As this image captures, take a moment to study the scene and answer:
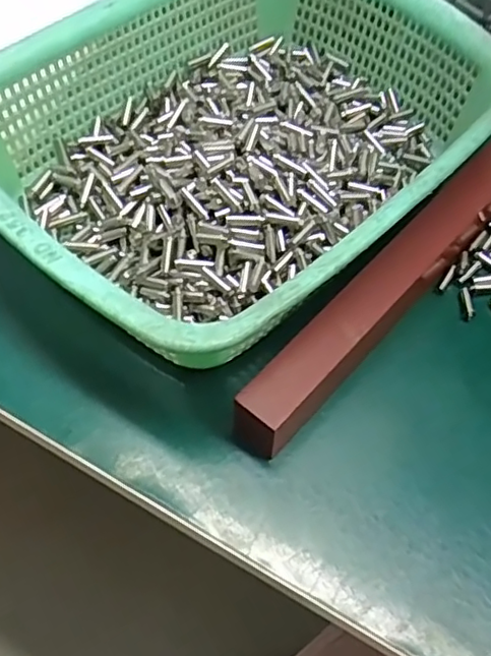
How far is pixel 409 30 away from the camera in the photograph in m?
0.418

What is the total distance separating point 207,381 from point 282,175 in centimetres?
12.0

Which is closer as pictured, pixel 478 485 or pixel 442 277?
pixel 478 485

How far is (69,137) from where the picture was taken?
407 millimetres

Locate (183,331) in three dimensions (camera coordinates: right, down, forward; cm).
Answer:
(-2.6, 0.2, 27.0)

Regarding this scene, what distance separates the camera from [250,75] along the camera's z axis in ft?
1.491

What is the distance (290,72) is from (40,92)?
171 millimetres

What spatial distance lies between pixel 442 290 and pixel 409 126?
0.132m

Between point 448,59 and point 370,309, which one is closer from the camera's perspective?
point 370,309

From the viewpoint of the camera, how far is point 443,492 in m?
0.312

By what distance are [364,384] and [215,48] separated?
0.260 meters

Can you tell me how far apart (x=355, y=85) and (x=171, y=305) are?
0.211m

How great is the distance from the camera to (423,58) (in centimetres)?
41.7

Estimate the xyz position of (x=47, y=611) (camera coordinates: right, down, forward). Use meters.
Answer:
(-0.317, 0.456, 1.007)

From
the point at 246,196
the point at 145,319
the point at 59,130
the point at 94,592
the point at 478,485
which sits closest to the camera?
the point at 145,319

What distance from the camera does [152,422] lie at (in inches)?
13.05

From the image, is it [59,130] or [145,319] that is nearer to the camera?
[145,319]

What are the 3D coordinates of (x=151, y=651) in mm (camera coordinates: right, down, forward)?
(-148, 512, 978)

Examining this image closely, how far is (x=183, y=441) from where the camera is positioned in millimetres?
326

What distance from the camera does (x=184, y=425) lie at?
1.087 feet

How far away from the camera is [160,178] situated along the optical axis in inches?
14.08

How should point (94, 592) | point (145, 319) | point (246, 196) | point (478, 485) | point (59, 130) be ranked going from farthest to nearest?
point (94, 592) > point (59, 130) > point (246, 196) > point (478, 485) > point (145, 319)

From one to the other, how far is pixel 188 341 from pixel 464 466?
16.2cm
